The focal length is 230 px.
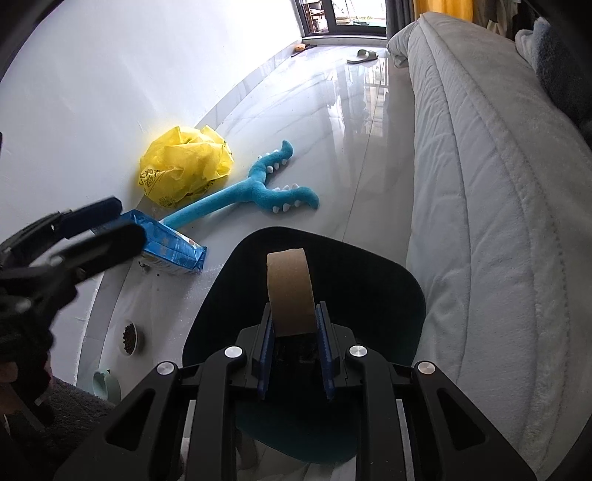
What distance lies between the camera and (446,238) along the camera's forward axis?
0.481ft

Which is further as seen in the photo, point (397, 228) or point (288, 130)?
point (288, 130)

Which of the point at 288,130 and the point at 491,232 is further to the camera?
the point at 288,130

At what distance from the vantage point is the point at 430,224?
19.4 centimetres

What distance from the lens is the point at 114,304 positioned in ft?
2.087

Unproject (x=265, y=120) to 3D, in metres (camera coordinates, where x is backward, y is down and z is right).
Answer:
(-0.847, -0.550, -0.129)

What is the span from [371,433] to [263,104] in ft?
3.796

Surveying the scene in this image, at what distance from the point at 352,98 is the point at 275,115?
0.342m

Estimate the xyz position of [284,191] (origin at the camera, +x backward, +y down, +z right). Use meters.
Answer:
(-0.596, -0.156, -0.031)

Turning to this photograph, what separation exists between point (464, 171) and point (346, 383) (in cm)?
17.4

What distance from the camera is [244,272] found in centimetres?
25.3

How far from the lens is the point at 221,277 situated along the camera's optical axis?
0.814ft

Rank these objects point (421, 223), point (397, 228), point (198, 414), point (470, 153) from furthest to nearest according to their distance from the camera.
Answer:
point (397, 228), point (421, 223), point (470, 153), point (198, 414)

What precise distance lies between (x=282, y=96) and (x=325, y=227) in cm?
79.3

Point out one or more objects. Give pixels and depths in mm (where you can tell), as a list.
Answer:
- tape roll [291, 292]: 108 mm
- bin [385, 292]: 209 mm
- bed [500, 207]

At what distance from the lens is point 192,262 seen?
56.6 centimetres

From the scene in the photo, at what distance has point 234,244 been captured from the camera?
23.86 inches

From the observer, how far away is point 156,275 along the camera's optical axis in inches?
24.90
